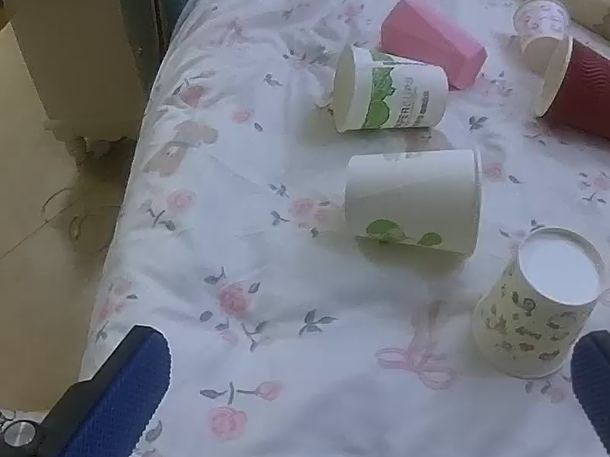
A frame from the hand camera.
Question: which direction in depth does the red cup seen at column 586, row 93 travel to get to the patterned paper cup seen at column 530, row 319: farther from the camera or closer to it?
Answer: Closer

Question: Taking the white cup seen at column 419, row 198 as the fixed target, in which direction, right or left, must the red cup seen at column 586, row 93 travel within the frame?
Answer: Left

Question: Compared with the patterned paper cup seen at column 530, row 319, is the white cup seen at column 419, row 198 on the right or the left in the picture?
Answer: Left

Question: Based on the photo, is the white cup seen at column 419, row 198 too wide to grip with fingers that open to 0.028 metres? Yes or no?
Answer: Yes

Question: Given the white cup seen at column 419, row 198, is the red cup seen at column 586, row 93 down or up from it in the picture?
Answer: Up

